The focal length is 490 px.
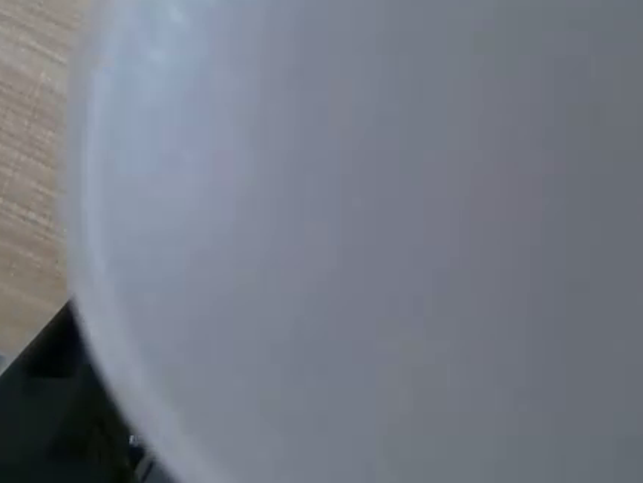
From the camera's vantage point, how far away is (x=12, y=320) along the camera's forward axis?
21.3 cm

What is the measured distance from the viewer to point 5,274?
212 mm

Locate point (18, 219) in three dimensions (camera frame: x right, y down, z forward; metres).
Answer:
(-0.130, -0.010, 0.210)

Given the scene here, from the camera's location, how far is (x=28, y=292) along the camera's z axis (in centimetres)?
21.2

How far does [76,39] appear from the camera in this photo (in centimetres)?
20.0

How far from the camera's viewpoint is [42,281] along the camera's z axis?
211 mm

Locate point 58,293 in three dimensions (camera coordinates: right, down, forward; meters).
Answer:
(-0.113, 0.022, 0.210)

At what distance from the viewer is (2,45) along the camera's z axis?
20.4cm

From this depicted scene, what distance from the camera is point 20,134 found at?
0.677 ft

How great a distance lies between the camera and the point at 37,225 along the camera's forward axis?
20.9cm

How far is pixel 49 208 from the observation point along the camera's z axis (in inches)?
8.19

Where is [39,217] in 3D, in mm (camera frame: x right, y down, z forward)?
(-120, -10, 209)
